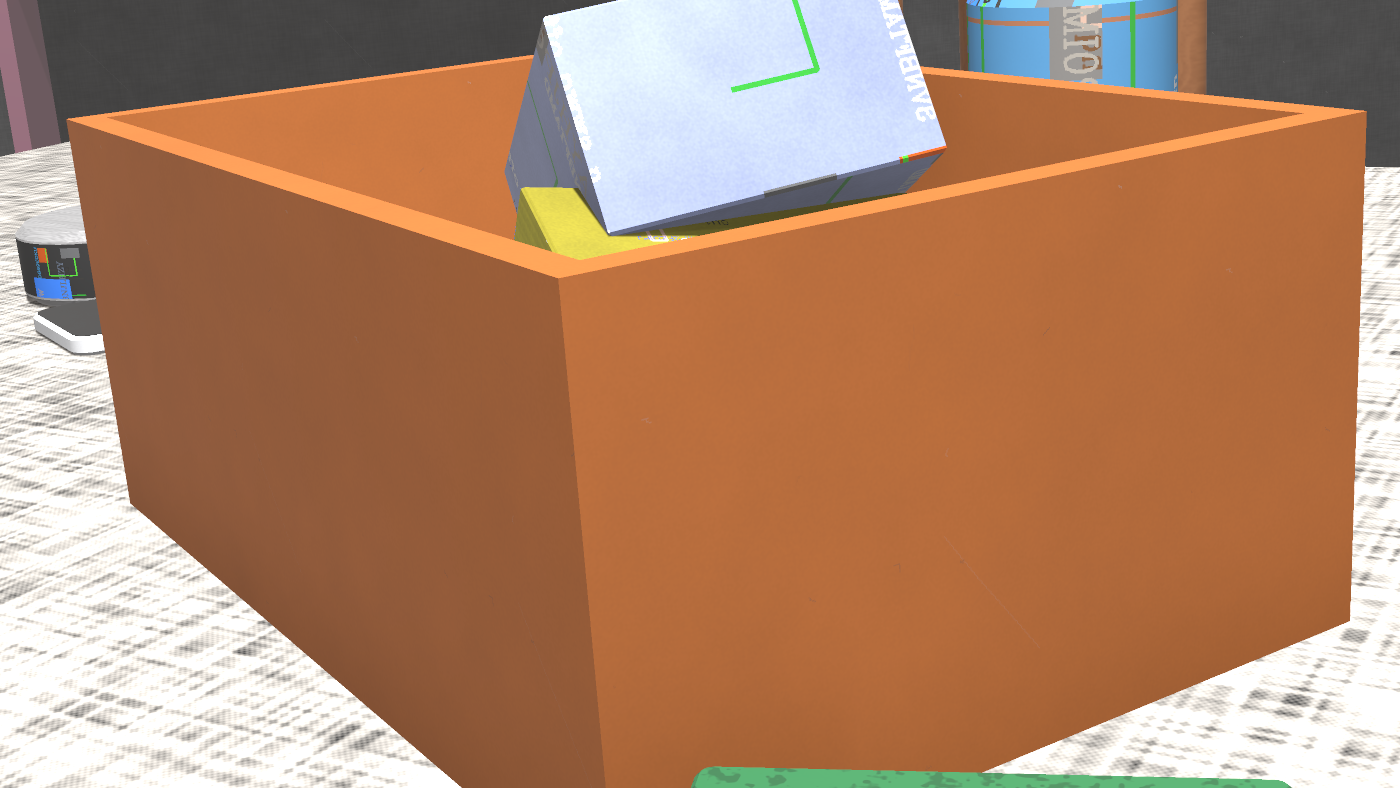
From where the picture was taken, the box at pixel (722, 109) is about 42.6 cm away.
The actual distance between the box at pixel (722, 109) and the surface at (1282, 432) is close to 14.4 cm.
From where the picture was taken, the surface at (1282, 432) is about 41.4 cm away.
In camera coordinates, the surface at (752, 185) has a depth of 42.4 cm.
